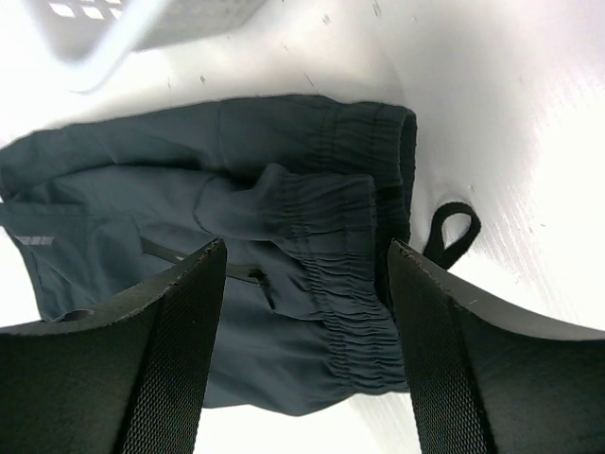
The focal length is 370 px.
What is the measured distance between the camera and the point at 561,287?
0.197m

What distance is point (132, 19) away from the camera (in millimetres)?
146

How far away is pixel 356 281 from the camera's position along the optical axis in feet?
0.591

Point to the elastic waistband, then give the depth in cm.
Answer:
[350, 265], 17.8 cm

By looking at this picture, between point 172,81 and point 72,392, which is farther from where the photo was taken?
point 172,81

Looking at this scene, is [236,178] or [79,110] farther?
[79,110]

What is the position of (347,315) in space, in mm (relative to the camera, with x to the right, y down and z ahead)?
(19, 49, 190)

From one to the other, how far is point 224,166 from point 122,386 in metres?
0.161

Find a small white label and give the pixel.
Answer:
(33, 241)

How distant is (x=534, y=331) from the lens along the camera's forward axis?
0.215 ft

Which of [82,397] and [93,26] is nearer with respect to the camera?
[82,397]

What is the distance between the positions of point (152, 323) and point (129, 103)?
1.041 ft

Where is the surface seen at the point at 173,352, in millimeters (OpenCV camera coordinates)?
(-34, 33, 92)

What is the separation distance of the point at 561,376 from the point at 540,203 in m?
0.170

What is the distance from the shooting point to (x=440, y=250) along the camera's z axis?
0.704ft

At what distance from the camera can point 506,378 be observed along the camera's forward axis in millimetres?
65

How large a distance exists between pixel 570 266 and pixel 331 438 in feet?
0.685

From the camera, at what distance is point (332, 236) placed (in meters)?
0.176

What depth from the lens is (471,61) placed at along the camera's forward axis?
20.2 cm
